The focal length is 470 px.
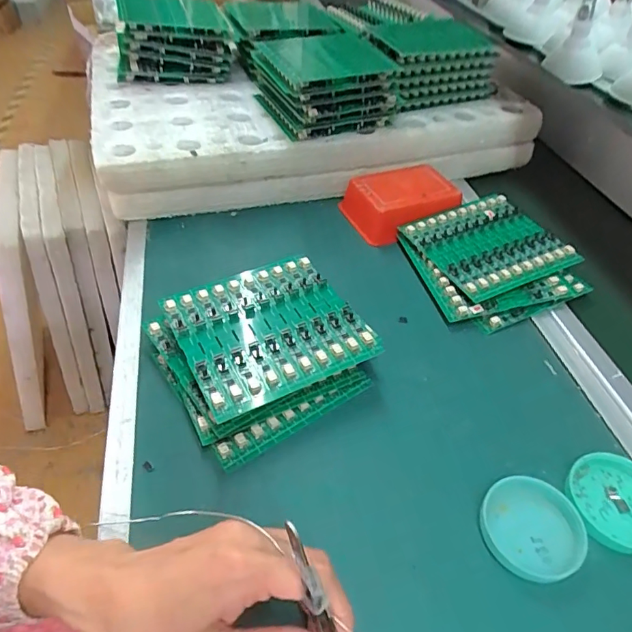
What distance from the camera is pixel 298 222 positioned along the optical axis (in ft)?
1.899

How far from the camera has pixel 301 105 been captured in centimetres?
55.2

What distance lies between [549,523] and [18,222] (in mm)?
971

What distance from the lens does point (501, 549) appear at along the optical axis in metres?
0.312

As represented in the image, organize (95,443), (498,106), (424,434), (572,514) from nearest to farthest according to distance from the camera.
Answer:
1. (572,514)
2. (424,434)
3. (498,106)
4. (95,443)

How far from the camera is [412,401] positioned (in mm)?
389

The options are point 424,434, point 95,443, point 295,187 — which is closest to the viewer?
point 424,434

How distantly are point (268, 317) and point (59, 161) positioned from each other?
878 millimetres

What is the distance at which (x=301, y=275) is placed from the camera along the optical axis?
1.418ft

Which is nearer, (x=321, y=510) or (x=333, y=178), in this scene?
(x=321, y=510)

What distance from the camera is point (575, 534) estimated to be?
1.016 feet

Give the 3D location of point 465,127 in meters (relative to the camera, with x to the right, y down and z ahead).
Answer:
(0.198, -0.249, 0.627)

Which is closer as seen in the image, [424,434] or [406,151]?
[424,434]

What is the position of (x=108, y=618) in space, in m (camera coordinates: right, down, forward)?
(-0.102, 0.149, 0.233)

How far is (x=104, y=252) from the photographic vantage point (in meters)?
0.903

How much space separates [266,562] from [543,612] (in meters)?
0.183

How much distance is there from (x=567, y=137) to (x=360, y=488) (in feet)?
1.937

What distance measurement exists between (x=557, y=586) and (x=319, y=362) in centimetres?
21.2

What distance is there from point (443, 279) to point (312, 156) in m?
0.225

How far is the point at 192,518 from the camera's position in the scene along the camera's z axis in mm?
274

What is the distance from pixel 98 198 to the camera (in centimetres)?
91.5

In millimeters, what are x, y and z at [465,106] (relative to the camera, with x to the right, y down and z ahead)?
(209, -292, 659)

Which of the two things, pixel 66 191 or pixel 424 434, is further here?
pixel 66 191
